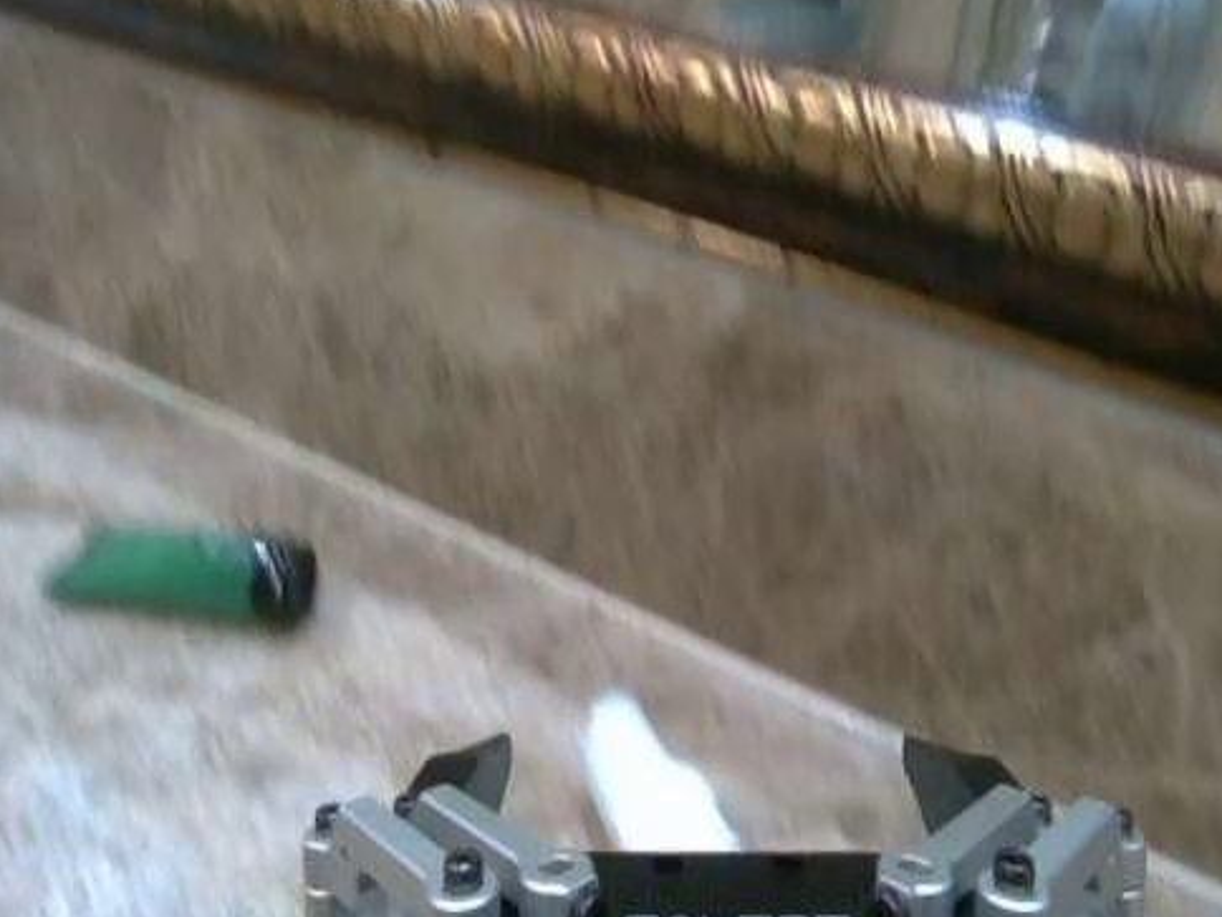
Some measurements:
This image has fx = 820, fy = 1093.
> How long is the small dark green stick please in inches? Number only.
3.9
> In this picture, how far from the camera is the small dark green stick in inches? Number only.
12.5
